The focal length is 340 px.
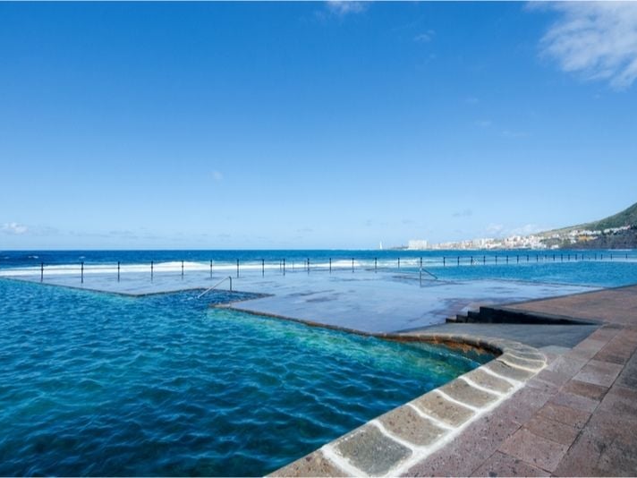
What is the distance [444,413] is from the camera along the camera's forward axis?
3141 mm

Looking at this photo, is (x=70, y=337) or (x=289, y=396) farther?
(x=70, y=337)

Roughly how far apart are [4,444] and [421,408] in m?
4.79

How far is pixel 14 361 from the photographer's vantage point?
6728 millimetres

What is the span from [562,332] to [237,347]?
21.4 ft

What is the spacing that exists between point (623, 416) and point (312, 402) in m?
3.44

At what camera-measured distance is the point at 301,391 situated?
530 centimetres

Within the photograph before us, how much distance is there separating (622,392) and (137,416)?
5711 mm

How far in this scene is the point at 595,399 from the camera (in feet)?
11.1

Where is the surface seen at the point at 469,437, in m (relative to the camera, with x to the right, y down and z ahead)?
(1.20, 1.58, 2.72)

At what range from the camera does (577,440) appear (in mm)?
2654

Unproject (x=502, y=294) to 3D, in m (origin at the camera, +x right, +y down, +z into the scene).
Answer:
(8.19, 2.49, 15.30)

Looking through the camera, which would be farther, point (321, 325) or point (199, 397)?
point (321, 325)

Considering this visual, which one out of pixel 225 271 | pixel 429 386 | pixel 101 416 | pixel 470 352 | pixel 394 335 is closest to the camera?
pixel 101 416

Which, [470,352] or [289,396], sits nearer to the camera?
[289,396]

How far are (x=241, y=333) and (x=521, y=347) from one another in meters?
6.33

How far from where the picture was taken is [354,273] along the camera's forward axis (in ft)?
99.0

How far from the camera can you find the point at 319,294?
629 inches

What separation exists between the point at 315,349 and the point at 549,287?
622 inches

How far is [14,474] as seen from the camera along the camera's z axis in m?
3.44

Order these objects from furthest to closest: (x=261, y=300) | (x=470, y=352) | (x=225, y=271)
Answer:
(x=225, y=271)
(x=261, y=300)
(x=470, y=352)

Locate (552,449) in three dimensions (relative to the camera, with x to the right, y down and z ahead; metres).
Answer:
(1.73, 1.57, 2.54)

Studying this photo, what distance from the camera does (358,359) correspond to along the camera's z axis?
681cm
